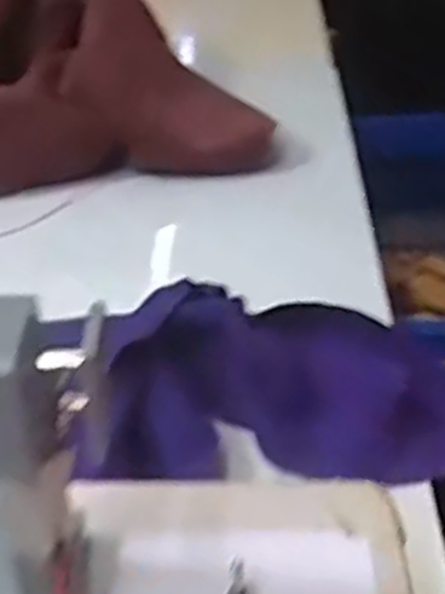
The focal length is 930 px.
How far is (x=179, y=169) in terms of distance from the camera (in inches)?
22.48

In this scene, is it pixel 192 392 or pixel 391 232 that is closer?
pixel 192 392

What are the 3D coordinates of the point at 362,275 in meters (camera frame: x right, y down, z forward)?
(0.084, -0.013, 0.565)

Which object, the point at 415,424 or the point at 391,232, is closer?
the point at 415,424

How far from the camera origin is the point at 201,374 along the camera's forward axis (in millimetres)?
380

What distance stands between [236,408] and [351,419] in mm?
47

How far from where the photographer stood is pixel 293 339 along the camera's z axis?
40.6 centimetres

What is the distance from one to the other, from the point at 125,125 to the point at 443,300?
1003mm

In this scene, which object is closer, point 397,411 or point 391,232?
point 397,411

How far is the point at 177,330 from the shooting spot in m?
0.386

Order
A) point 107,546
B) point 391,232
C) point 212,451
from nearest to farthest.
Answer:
point 107,546 < point 212,451 < point 391,232

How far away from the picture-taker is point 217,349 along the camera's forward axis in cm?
38.8

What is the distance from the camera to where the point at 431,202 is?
1.545 meters

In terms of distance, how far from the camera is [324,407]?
1.247ft

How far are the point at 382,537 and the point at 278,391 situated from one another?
0.469ft

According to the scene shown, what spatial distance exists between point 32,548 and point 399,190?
1.400 meters

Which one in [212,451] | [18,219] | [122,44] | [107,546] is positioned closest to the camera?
[107,546]

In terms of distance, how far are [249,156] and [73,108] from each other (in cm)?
11.0

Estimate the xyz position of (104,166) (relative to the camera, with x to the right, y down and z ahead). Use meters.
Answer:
(-0.072, -0.079, 0.572)

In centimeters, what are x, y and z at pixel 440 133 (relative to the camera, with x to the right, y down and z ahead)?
(33.5, -24.9, 147.3)

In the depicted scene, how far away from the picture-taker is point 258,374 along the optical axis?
387 millimetres

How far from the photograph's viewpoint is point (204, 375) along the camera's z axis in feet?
1.248

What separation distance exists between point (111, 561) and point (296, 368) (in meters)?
0.171
